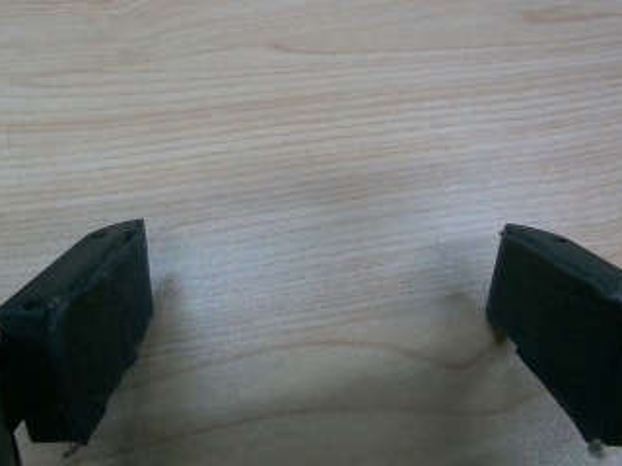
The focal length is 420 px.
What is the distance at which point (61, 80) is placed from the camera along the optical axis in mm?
155

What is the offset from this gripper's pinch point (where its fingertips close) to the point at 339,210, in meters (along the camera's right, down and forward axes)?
(0.008, -0.015, 0.030)

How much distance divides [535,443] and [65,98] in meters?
0.193

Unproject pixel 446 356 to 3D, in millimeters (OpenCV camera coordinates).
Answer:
(40, 37, 130)

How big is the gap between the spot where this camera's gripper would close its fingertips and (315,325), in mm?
25

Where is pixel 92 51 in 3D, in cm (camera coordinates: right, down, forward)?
(-8.7, -7.3, 16.2)

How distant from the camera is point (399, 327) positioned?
0.431ft

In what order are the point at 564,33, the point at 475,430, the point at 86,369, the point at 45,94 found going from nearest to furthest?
the point at 86,369 < the point at 475,430 < the point at 45,94 < the point at 564,33

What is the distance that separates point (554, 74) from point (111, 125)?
17.7 centimetres

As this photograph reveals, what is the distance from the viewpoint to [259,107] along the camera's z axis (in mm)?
158

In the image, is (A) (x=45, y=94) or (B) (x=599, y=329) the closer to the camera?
(B) (x=599, y=329)

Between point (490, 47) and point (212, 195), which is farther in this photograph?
point (490, 47)

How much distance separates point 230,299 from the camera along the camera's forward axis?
0.129 m

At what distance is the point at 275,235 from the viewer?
5.45 inches

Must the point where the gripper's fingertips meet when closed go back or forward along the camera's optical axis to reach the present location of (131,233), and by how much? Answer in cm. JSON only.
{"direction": "back", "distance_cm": 2.7}

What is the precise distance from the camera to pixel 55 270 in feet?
0.233

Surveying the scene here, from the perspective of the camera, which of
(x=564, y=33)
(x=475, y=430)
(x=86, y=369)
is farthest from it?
(x=564, y=33)

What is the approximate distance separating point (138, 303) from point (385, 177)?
0.096 metres

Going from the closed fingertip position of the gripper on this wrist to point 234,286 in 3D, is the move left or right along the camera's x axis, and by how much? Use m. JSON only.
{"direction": "left", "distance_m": 0.026}

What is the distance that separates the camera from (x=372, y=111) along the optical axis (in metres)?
0.162

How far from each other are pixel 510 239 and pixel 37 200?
14.1cm

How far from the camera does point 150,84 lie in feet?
0.518

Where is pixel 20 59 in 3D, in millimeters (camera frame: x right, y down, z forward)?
(-114, -68, 157)

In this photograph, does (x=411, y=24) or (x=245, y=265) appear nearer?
(x=245, y=265)

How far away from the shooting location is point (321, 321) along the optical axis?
0.130m

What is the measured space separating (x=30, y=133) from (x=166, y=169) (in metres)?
0.052

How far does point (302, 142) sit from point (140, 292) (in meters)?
0.086
